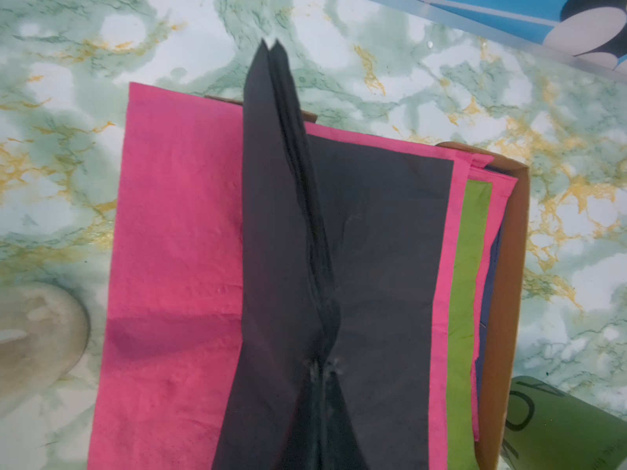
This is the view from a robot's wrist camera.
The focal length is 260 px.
Is the napkin box @ (x=505, y=261) at less than 300 millimetres from the camera? True or false?
Answer:
True
How much more depth does pixel (x=542, y=165) have than pixel (x=587, y=424) in mm? Leave out the unit.
Answer:
71
Who is nearer to the camera, pixel (x=601, y=350) or pixel (x=319, y=42)?
Answer:
pixel (x=319, y=42)
the depth at pixel (x=391, y=34) in mm? Leave out the unit.
Answer:
207
Give me the depth of pixel (x=102, y=252). I need it in mm. Leave out the unit.
Answer:
182
